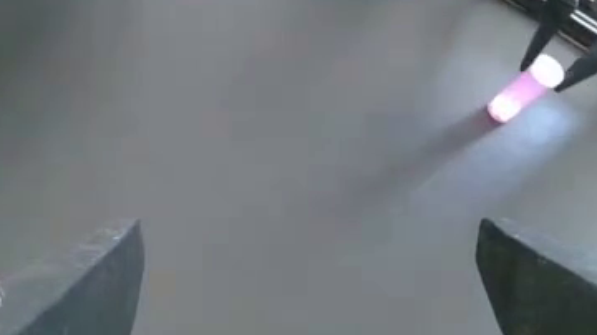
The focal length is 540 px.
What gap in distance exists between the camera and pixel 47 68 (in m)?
0.325

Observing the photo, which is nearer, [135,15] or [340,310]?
[340,310]

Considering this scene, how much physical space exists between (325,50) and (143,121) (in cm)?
16.6

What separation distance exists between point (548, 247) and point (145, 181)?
265 millimetres

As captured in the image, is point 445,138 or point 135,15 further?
point 445,138

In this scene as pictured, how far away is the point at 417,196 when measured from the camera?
398 mm

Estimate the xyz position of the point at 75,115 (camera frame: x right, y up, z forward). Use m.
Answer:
(-0.137, 0.032, 0.319)

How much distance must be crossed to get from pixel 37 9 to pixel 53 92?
67mm

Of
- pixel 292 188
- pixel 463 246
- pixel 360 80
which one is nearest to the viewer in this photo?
pixel 292 188

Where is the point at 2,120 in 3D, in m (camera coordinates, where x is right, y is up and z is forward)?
(-0.173, 0.027, 0.299)

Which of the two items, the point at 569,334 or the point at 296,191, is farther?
the point at 296,191

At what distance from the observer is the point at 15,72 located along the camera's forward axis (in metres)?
0.315

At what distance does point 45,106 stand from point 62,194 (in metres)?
0.059

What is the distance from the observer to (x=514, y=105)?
461mm

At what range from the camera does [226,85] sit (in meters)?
0.375

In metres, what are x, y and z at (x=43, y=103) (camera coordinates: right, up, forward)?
(-0.155, 0.039, 0.314)

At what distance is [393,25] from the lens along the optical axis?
18.82 inches

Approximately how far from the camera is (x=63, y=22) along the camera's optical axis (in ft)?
1.133

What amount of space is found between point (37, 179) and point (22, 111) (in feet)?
0.149

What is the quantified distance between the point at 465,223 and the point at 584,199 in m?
0.137

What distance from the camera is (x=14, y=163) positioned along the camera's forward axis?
29.1cm

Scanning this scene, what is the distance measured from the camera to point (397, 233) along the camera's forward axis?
37.6 centimetres

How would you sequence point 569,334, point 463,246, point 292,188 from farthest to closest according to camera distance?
point 463,246
point 292,188
point 569,334
